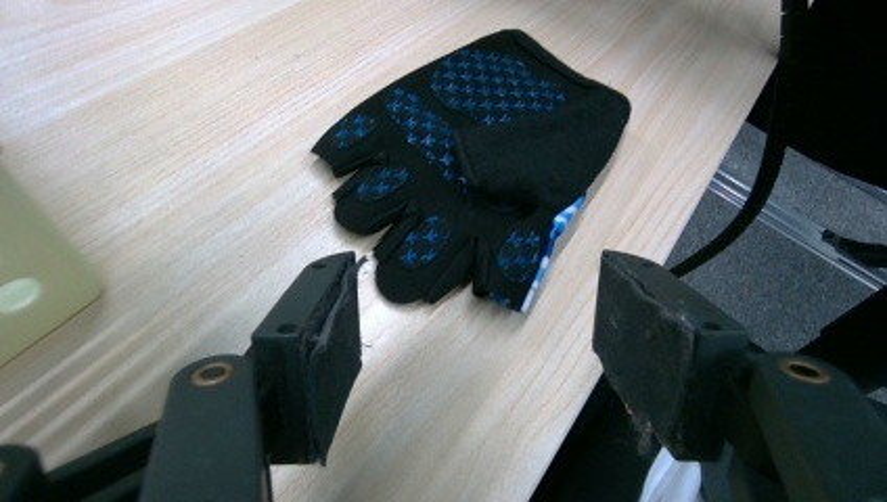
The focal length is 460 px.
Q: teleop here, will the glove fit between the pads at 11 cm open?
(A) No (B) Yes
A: (B)
